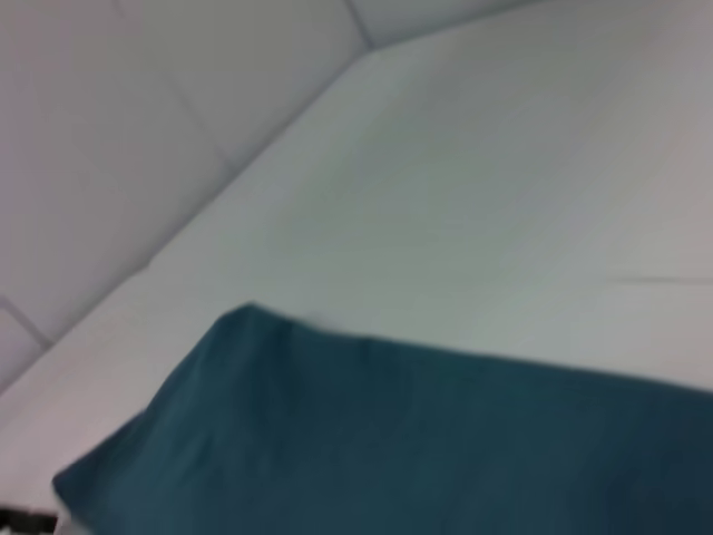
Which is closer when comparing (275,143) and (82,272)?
(82,272)

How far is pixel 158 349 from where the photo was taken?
0.728 metres

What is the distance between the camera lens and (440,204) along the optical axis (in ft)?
2.179

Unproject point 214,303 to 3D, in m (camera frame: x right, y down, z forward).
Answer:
(-0.165, 0.037, 0.751)

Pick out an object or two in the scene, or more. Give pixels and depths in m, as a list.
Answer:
- blue shirt (390, 447): 0.437 m

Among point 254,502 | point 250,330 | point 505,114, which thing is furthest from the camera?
point 505,114

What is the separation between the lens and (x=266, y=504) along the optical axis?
453 mm

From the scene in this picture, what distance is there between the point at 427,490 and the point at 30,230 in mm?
699

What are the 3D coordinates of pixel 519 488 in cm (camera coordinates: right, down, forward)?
(8.4, 11.7, 36.4)

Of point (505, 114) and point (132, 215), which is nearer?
point (505, 114)

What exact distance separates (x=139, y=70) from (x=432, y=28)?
1.553ft

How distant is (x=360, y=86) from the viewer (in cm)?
110.2

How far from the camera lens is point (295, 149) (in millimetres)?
1024

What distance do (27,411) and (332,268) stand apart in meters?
0.399

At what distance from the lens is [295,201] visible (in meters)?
0.865

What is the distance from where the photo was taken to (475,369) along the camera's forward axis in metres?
0.454

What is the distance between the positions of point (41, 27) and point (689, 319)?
2.732 feet

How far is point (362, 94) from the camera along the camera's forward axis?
1067 mm
